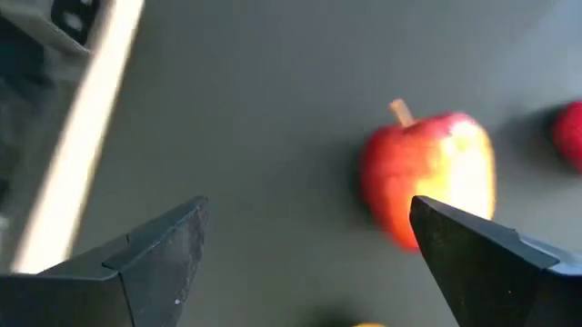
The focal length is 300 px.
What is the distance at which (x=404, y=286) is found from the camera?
208mm

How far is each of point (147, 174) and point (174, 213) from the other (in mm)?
118

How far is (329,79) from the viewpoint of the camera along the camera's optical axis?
0.215 m

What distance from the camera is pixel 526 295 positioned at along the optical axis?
0.063 m

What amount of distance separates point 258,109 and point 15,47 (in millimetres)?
155

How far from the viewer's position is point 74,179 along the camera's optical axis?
0.183 metres

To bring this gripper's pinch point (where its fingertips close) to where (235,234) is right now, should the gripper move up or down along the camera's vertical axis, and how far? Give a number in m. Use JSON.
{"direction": "down", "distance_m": 0.028}

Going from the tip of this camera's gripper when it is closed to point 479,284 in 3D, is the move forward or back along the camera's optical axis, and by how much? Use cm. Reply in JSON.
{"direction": "back", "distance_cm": 3.4}

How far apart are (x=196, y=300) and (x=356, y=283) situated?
10.7cm

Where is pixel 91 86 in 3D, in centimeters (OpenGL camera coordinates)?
(-12.9, 5.1, -19.0)

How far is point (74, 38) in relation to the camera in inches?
7.45

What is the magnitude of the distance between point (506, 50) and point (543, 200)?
124 millimetres

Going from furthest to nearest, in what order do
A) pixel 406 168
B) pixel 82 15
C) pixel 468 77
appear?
1. pixel 468 77
2. pixel 82 15
3. pixel 406 168

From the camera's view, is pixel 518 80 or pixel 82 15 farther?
pixel 518 80

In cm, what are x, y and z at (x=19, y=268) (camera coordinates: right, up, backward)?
(-16.1, -6.1, -17.4)

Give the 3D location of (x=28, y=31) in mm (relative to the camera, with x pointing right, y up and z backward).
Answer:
(-164, 84, -184)

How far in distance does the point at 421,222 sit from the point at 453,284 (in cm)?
2.2

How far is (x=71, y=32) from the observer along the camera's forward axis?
0.191m

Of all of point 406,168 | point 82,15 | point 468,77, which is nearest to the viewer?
point 406,168

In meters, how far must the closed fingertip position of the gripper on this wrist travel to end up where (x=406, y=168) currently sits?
0.081

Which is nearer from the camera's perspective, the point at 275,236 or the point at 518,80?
the point at 275,236

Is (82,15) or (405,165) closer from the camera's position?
(405,165)

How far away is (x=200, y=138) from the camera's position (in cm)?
19.8

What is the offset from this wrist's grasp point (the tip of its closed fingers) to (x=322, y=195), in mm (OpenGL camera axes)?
(11, -3, -97)

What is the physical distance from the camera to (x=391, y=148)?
176 mm

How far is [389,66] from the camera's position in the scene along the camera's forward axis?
0.223 meters
